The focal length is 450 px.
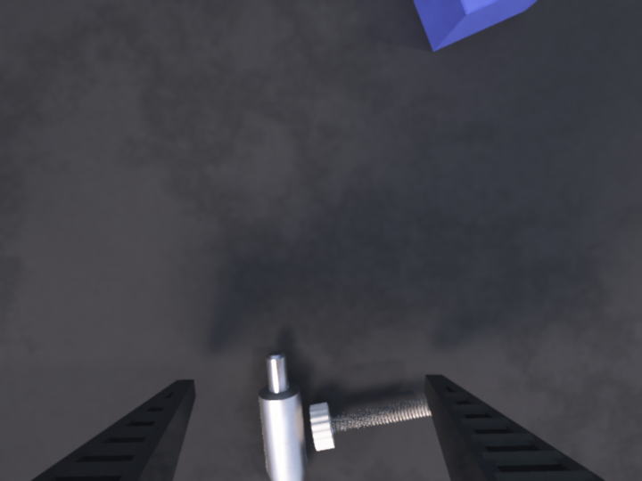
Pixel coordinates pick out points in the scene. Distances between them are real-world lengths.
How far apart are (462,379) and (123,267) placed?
103 millimetres

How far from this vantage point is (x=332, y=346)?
0.428 feet

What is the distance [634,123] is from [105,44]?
146mm

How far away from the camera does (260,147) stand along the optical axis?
12.3cm

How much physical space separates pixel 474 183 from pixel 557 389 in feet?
0.219

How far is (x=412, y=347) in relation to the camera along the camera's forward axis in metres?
0.131

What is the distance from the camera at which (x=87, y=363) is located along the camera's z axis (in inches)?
5.09

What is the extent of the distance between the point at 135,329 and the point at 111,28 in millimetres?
82

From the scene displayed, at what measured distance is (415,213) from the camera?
0.415 ft

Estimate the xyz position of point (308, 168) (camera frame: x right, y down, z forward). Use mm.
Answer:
(-4, -20, 124)

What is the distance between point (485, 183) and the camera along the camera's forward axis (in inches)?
4.96

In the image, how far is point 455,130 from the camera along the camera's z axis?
12.4 centimetres

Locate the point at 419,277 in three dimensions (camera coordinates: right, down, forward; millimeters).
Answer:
(28, 11, 129)

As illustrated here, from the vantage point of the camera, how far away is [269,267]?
0.127 metres
